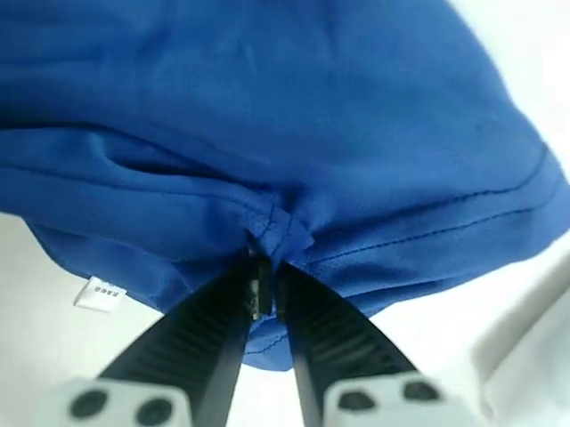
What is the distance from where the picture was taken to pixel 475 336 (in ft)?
0.538

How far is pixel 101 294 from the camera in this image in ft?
0.464

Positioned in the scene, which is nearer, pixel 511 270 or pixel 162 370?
pixel 162 370

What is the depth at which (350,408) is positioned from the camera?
0.238 feet

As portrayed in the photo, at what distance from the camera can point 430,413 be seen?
7.1 centimetres

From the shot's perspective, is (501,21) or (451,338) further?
(451,338)

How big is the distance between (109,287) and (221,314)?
0.060 metres

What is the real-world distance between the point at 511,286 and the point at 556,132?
0.194 feet

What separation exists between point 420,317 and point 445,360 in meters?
0.026

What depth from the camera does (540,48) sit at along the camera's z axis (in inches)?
4.68

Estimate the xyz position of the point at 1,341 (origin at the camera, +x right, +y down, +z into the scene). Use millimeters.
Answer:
(-126, 55, 172)

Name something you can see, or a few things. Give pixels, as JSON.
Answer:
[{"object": "blue shirt", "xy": [266, 116]}]

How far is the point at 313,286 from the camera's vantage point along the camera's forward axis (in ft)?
0.381

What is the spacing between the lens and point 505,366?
0.161 m

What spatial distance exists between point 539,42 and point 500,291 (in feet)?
0.290

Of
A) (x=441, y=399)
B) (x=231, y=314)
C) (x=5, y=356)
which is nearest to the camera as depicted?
(x=441, y=399)

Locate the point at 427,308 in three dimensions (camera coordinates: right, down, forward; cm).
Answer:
(5.3, 3.7, 15.9)

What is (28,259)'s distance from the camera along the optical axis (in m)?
0.155
